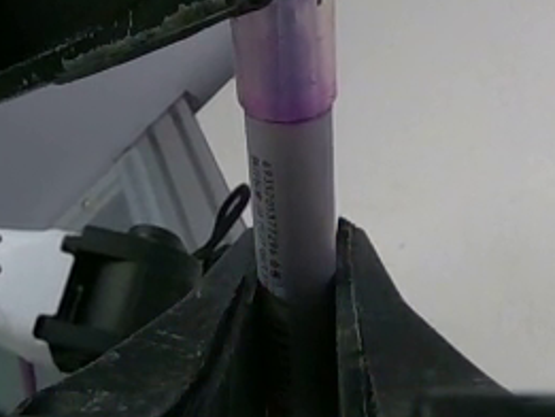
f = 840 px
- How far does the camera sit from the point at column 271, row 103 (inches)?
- approximately 4 inches
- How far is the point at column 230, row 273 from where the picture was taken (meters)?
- approximately 0.12 meters
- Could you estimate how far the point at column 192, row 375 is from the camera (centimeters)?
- approximately 8 centimeters
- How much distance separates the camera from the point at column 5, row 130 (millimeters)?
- approximately 728 millimeters
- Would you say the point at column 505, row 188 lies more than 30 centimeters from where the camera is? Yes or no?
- yes
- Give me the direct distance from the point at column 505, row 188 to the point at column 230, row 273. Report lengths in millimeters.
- approximately 397 millimeters
